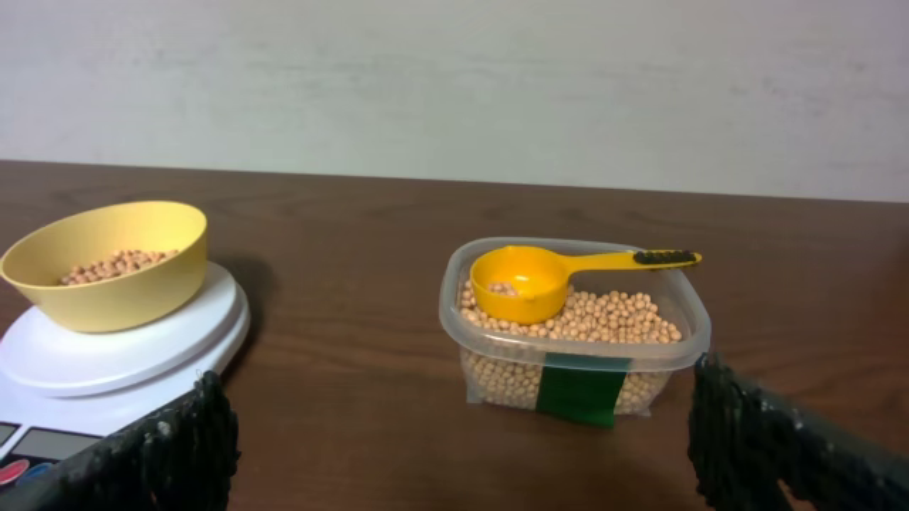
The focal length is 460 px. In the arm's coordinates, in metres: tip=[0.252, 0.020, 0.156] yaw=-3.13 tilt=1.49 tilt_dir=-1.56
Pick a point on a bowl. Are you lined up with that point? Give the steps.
Bowl: pixel (110, 261)
Where the gripper would land if it went straight down: below the picture
Error right in the picture ≈ -0.252 m
Error up in the picture ≈ 0.226 m
Picture right, in the arm's axes = (cos(yaw), sin(yaw)) = (cos(-3.13), sin(-3.13)) = (-1.000, -0.012)
Picture up, in the arm's axes = (-sin(yaw), cos(yaw)) = (0.012, -1.000)
Move = error right × picture right + error up × picture up = -0.252 × (-1.000, -0.012) + 0.226 × (0.012, -1.000) = (0.255, -0.223) m
Target = tip + move = (0.252, 0.020) + (0.255, -0.223) = (0.507, -0.203) m
Distance to move = √(0.255² + (-0.223)²) = 0.339 m
Lined up (within 0.02 m)? 0.339 ≥ 0.02, so no
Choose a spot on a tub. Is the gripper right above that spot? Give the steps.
Tub: pixel (574, 327)
Where the gripper would land if it went straight down: below the picture
Error right in the picture ≈ 0.078 m
Error up in the picture ≈ 0.163 m
Picture right, in the arm's axes = (cos(yaw), sin(yaw)) = (cos(-3.13), sin(-3.13)) = (-1.000, -0.012)
Picture up, in the arm's axes = (-sin(yaw), cos(yaw)) = (0.012, -1.000)
Move = error right × picture right + error up × picture up = 0.078 × (-1.000, -0.012) + 0.163 × (0.012, -1.000) = (-0.076, -0.164) m
Target = tip + move = (0.252, 0.020) + (-0.076, -0.164) = (0.176, -0.144) m
Distance to move = √((-0.076)² + (-0.164)²) = 0.181 m
Lined up (within 0.02 m)? 0.181 ≥ 0.02, so no
